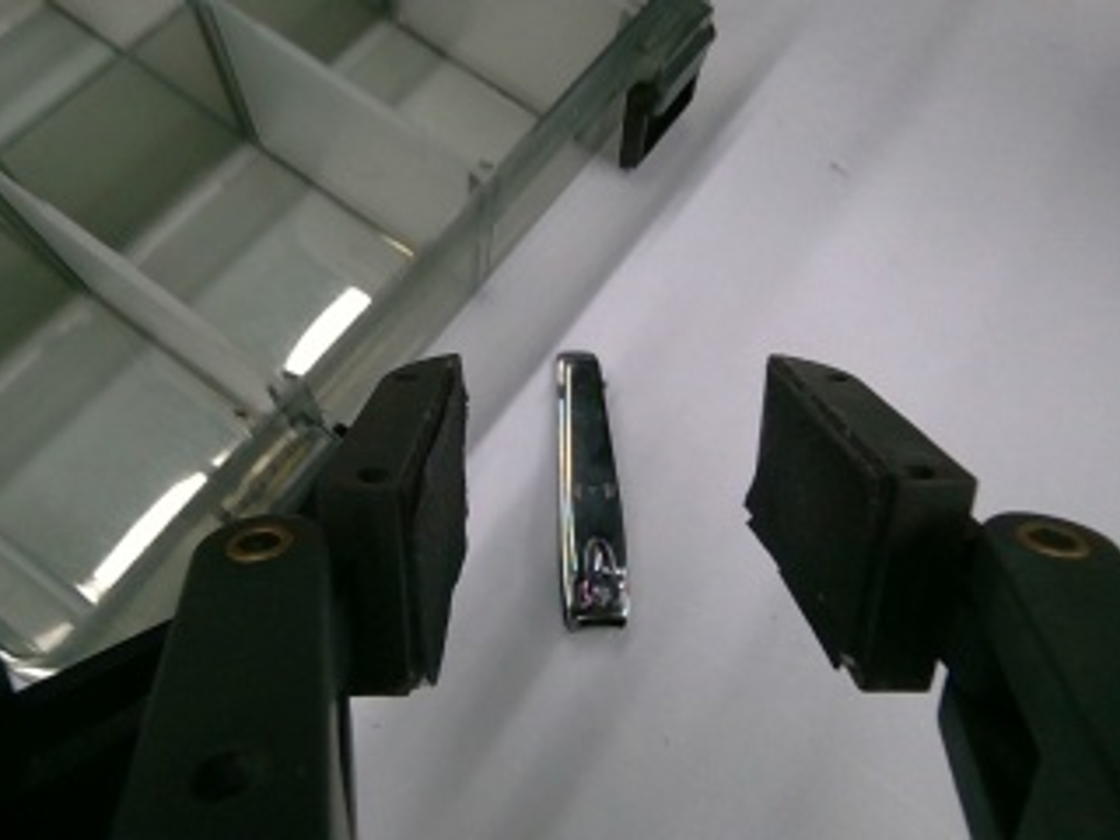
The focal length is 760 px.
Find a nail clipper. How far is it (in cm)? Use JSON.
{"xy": [589, 488], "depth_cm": 14.7}
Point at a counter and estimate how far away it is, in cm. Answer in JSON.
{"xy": [1048, 264], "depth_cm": 19.2}
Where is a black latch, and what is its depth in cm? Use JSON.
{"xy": [649, 113], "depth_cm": 16.1}
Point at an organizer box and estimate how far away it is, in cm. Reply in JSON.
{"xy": [173, 225], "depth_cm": 16.2}
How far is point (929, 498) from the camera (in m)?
0.07
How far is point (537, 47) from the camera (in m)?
0.17
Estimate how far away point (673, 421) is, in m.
0.16
